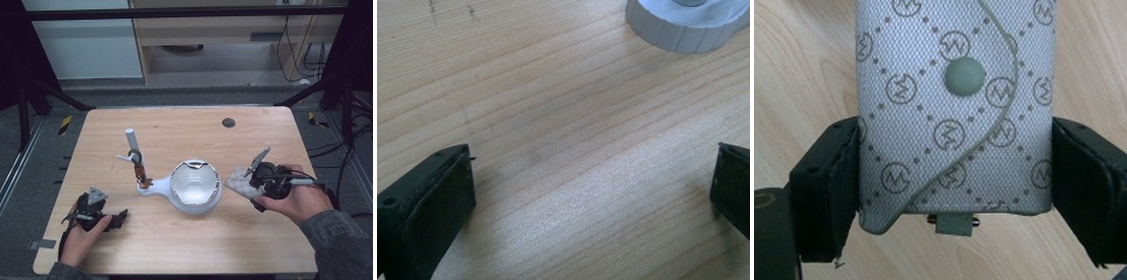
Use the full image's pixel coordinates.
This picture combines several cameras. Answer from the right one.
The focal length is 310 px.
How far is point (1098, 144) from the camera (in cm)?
7.9
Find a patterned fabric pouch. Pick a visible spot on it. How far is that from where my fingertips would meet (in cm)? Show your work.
Where the fingertips would meet: pixel (952, 135), depth ~ 11.2 cm
Patterned fabric pouch: pixel (956, 68), depth ~ 8.3 cm
Forward = object depth - fingertip depth = 8.3 - 11.2 = -2.9 cm
Right of the fingertips ~ -0.1 cm
Down from the fingertips ~ -2.0 cm
Total distance = sqrt(forward**2 + right**2 + down**2) = sqrt((-2.9)**2 + (-0.1)**2 + (-2.0)**2) = 3.5 cm
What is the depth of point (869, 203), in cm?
8.8
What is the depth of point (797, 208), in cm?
6.8
